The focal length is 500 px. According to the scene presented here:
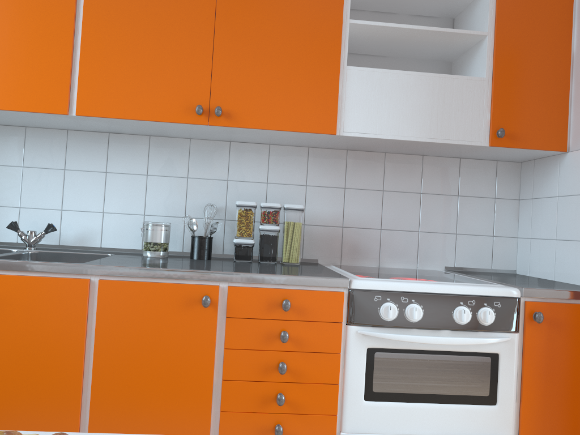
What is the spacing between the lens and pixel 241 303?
1.69 m

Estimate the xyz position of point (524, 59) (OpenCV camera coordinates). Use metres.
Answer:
(1.05, -0.64, 2.11)

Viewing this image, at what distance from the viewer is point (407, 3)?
2.34 metres

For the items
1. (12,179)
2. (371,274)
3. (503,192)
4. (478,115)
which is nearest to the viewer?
(371,274)

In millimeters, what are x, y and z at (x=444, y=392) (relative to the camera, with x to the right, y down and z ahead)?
(589, 624, 1738)

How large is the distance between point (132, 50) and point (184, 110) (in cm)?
31

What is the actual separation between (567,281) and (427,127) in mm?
857

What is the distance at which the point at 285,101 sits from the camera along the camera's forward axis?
2029 millimetres

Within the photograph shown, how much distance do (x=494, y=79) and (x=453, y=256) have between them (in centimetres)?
85

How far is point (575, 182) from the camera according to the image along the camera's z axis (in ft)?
6.76

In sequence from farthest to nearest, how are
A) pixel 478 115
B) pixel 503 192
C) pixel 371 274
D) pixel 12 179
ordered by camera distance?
1. pixel 503 192
2. pixel 12 179
3. pixel 478 115
4. pixel 371 274

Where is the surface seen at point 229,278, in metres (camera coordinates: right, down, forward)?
(-0.15, 0.22, 1.69)

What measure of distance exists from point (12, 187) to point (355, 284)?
1.62 meters

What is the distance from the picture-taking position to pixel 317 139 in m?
2.18

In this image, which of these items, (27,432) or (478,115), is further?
(478,115)

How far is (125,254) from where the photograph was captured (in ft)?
7.26

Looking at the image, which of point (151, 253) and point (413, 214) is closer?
point (151, 253)

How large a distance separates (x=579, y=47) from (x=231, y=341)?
1856 millimetres

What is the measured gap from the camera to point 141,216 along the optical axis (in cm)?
233

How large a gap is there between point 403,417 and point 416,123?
1.14 meters

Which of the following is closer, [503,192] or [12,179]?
[12,179]

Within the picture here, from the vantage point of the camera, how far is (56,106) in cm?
196

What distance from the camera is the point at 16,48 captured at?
195cm
